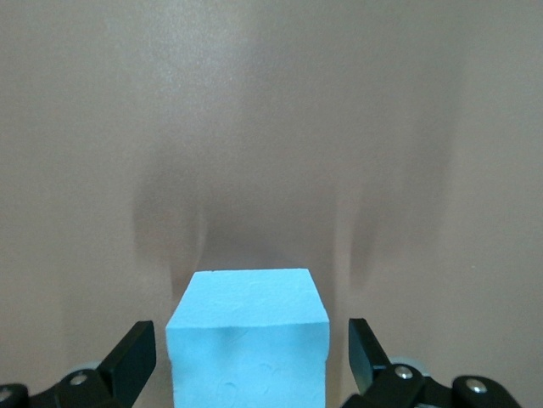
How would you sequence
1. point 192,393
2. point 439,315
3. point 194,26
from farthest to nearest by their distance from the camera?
point 439,315 > point 194,26 > point 192,393

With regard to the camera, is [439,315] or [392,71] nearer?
[392,71]

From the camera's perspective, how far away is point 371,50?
162 millimetres

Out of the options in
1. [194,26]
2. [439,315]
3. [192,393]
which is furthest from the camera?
[439,315]

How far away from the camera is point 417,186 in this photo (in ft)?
0.568

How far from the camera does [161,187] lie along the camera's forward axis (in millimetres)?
167

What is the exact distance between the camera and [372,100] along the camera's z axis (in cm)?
16.5

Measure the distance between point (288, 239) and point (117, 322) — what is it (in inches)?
4.01

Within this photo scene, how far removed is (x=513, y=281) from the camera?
0.604 ft

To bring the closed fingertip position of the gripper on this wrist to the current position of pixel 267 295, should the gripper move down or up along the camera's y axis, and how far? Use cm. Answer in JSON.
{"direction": "up", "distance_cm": 2.1}

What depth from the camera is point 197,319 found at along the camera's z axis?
0.119 metres

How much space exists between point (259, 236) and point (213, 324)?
6.5 cm

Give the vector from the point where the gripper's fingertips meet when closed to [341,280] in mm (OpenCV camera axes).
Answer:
(48, -19, 15)

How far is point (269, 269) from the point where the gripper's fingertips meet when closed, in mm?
30

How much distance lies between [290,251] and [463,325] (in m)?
0.110

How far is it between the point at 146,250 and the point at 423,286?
5.99 inches

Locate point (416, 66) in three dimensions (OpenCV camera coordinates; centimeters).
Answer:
(7.2, -7.0, 16.4)

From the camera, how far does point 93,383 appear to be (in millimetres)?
101

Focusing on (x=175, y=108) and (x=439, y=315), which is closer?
(x=175, y=108)

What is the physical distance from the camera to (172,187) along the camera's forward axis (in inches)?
6.58

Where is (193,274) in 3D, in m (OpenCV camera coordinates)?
(-0.043, 0.037, 0.174)

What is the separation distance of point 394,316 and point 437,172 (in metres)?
0.083

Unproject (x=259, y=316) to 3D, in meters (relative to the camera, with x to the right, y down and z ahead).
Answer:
(-0.005, 0.041, 0.121)

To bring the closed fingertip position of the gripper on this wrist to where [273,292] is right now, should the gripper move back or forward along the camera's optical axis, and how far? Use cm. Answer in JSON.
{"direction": "back", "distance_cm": 2.0}

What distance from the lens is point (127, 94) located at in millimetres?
159

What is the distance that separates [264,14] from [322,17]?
28mm
